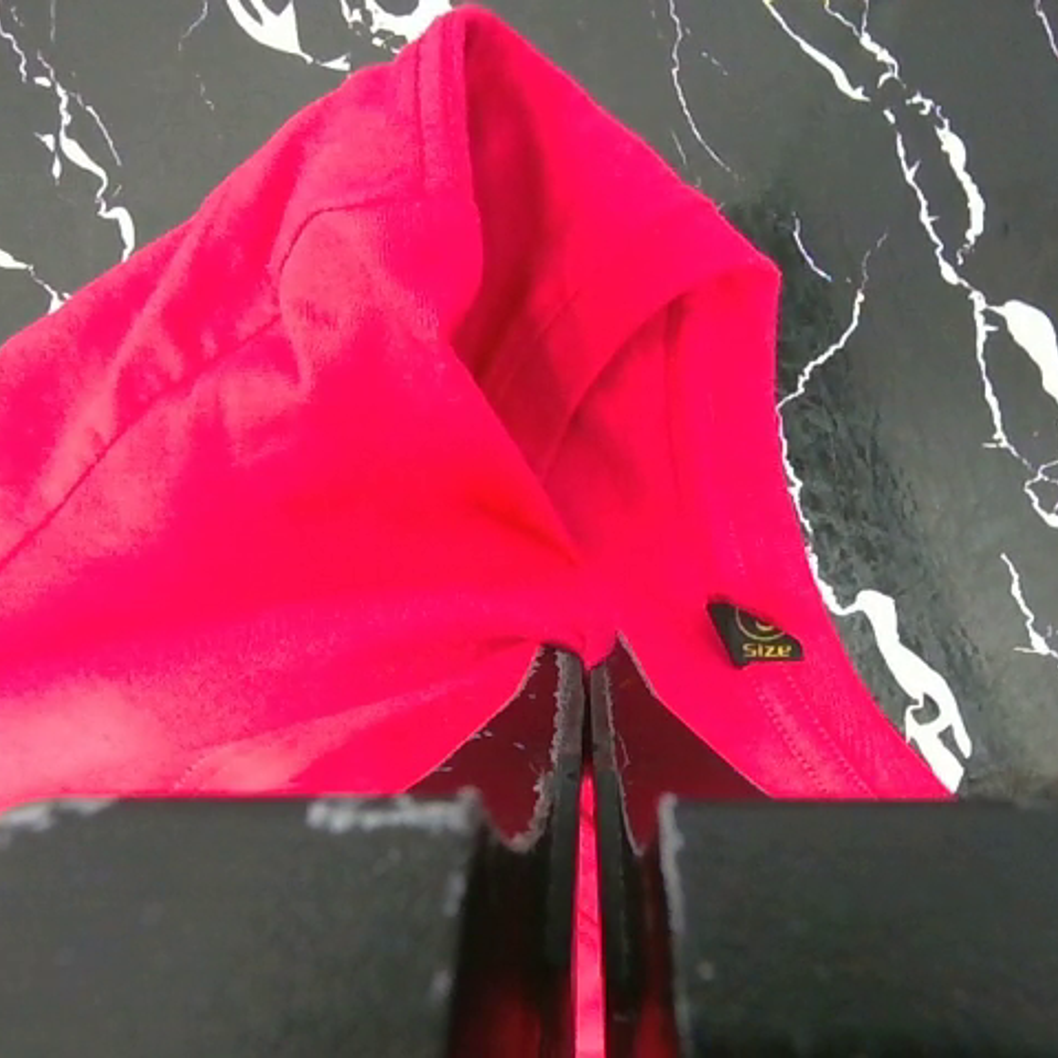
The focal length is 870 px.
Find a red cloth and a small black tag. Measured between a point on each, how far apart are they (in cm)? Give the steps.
Red cloth: at (199, 607), depth ≈ 17.7 cm
Small black tag: at (752, 640), depth ≈ 19.3 cm
Difference across the image ≈ 11.7 cm
Depth difference = 19.3 - 17.7 = 1.6 cm
Distance = sqrt(difference across the image^2 + depth difference^2) = sqrt(11.7^2 + 1.6^2) = 11.8 cm
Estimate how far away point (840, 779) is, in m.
0.190
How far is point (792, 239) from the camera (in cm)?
19.6
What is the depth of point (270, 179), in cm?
18.0
